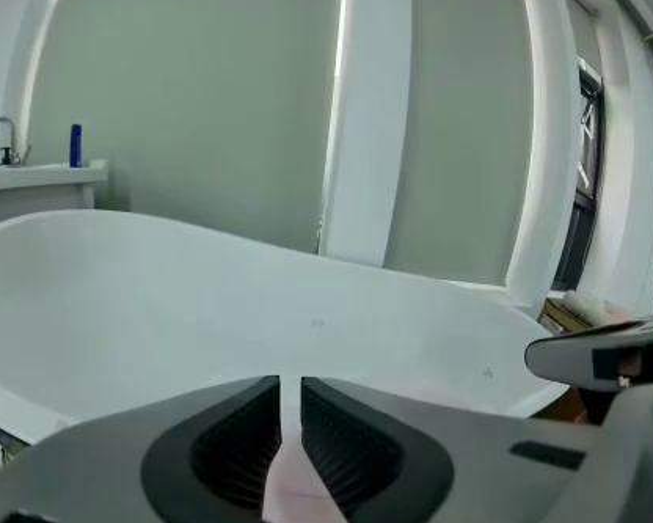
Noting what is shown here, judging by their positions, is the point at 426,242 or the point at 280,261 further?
the point at 426,242

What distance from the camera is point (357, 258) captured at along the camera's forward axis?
814mm

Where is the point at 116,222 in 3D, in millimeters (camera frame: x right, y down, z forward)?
(-593, -115, 520)

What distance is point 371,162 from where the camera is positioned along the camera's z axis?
0.73 metres

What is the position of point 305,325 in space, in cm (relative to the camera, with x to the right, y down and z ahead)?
(-6.8, 21.3, 76.4)

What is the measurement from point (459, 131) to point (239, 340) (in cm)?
117.8

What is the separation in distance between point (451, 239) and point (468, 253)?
0.13m

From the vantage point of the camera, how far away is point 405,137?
0.87 meters

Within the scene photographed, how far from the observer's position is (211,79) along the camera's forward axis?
700 millimetres

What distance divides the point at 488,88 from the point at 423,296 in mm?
978

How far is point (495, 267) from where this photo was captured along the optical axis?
1.10 metres

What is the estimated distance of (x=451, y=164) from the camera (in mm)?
921

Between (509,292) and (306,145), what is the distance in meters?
1.21

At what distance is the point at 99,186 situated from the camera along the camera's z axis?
2.392 feet

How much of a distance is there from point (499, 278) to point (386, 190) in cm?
85.5

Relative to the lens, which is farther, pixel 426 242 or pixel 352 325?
pixel 426 242

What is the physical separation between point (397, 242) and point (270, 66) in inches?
33.79

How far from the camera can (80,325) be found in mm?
390

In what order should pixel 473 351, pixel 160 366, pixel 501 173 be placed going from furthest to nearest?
1. pixel 501 173
2. pixel 473 351
3. pixel 160 366

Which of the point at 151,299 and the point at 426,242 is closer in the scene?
the point at 151,299

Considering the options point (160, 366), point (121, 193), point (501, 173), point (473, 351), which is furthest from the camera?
point (501, 173)

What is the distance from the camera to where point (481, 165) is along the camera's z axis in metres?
0.94

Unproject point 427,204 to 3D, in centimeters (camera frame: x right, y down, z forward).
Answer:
(42.7, -23.5, 96.0)
